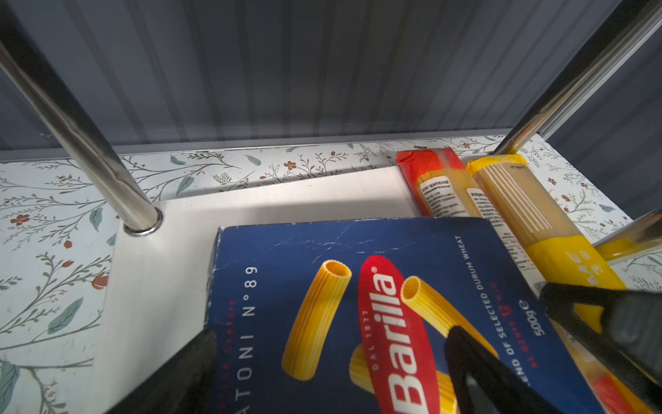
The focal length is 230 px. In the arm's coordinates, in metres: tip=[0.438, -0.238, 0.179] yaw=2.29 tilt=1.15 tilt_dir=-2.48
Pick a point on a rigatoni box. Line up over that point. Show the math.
Rigatoni box: at (376, 304)
Spot straight below the gripper: (320, 355)
Offset right in the picture ≈ 0.032 m
Offset up in the picture ≈ 0.024 m
Picture right, in the arm's axes = (cos(yaw), sin(yaw)) = (cos(2.29), sin(2.29)) = (-0.659, 0.752)
Picture up, in the arm's axes = (-sin(yaw), cos(yaw)) = (-0.752, -0.659)
Move = offset right × picture right + offset up × picture up = 0.032 × (-0.659, 0.752) + 0.024 × (-0.752, -0.659) = (-0.039, 0.008) m
Goal = tip + move = (0.438, -0.238) + (-0.039, 0.008) = (0.399, -0.230) m
Distance to move = √((-0.039)² + 0.008²) = 0.040 m
Lined up before moving (within 0.02 m)? 0.040 ≥ 0.02, so no
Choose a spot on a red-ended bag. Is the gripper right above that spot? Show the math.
Red-ended bag: at (440, 190)
Spot straight below the gripper: (320, 355)
Offset right in the picture ≈ 0.135 m
Offset up in the picture ≈ 0.157 m
Picture right, in the arm's axes = (cos(yaw), sin(yaw)) = (cos(2.29), sin(2.29)) = (-0.659, 0.752)
Picture up, in the arm's axes = (-sin(yaw), cos(yaw)) = (-0.752, -0.659)
Move = offset right × picture right + offset up × picture up = 0.135 × (-0.659, 0.752) + 0.157 × (-0.752, -0.659) = (-0.207, -0.002) m
Goal = tip + move = (0.438, -0.238) + (-0.207, -0.002) = (0.231, -0.240) m
Distance to move = √((-0.207)² + (-0.002)²) = 0.207 m
Lined up (within 0.02 m)? 0.207 ≥ 0.02, so no
